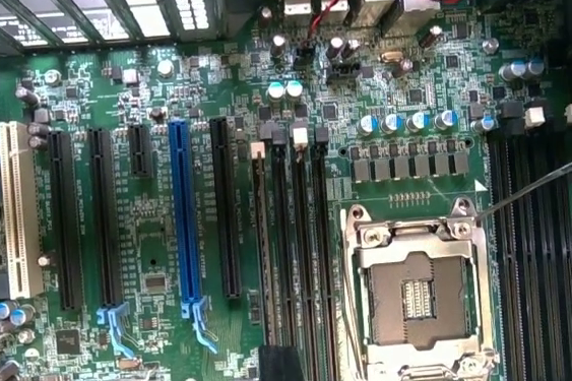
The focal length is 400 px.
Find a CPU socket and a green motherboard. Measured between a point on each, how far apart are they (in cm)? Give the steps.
CPU socket: pixel (417, 293), depth ≈ 20.6 cm
Green motherboard: pixel (110, 90), depth ≈ 20.6 cm
Offset across the image ≈ 19.0 cm
Depth offset = 20.6 − 20.6 = 0.0 cm
Distance = √(offset across the image² + depth offset²) = √(19.0² + 0.0²) = 19.0 cm
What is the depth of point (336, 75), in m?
0.200
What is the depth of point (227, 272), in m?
0.197
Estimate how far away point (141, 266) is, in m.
0.206
